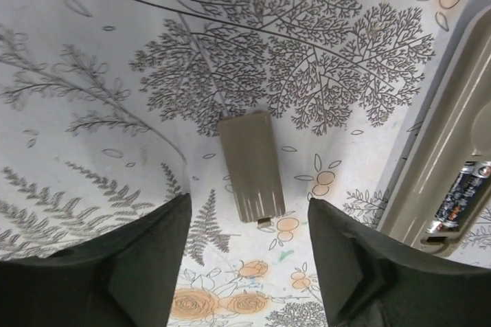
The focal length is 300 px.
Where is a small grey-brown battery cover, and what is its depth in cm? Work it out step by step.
Pixel: (246, 135)
Edges: (229, 172), (277, 161)
Size in the image = √((277 - 229)² + (172 - 161)²) = 49 px
Actual size ≈ 2.3 cm
Distance from the camera = focal length × actual size / size in the image = 300 × 2.3 / 49 = 14.1 cm
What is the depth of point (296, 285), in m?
0.21
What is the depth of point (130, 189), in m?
0.15
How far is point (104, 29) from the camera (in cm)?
10.6
